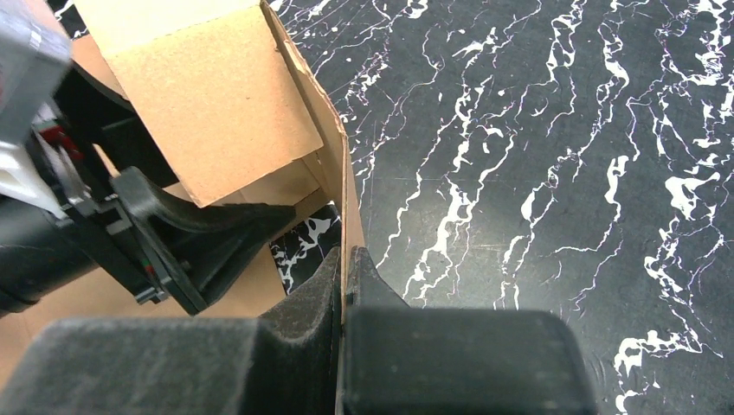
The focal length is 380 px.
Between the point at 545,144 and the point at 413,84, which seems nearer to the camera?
the point at 545,144

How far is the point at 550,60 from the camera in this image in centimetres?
37.8

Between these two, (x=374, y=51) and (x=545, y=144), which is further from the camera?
(x=374, y=51)

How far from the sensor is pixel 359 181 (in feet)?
1.056

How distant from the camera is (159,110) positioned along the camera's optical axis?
0.134 meters

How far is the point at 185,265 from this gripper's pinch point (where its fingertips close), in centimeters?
9.8

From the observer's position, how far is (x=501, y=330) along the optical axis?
0.033 meters

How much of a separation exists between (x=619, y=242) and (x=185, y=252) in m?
0.309

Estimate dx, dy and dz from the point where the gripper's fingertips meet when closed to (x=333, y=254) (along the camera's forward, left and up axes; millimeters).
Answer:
(-15, 4, 2)

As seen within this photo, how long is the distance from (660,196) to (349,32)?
1.090ft

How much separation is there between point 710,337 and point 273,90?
33.0 centimetres

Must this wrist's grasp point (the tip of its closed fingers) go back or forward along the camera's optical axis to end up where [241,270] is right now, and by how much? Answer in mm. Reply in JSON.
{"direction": "forward", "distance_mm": 78}

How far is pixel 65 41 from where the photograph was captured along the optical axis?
116 mm

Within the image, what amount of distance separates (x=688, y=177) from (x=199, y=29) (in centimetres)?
38.2

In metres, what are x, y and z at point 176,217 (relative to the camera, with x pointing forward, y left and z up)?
(0.149, 0.076, -0.002)

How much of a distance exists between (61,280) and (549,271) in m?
0.302

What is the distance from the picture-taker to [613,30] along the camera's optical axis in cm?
39.4

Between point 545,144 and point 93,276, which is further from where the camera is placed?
point 545,144

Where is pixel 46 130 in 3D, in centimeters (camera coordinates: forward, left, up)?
(14.5, 12.6, 3.1)

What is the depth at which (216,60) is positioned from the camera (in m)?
0.138

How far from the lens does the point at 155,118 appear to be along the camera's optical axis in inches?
5.29

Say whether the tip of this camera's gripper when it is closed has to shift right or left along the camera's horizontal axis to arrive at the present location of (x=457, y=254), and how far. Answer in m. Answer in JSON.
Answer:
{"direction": "right", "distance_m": 0.078}

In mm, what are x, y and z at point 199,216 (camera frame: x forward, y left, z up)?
(171, 77, -2)

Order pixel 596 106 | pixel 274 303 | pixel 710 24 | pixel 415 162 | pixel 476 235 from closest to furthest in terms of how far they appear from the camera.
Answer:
1. pixel 274 303
2. pixel 476 235
3. pixel 415 162
4. pixel 596 106
5. pixel 710 24

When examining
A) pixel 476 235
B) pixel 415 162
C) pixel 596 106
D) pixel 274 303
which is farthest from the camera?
pixel 596 106

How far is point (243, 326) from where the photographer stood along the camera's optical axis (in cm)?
3.3

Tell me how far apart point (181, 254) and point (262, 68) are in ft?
0.336
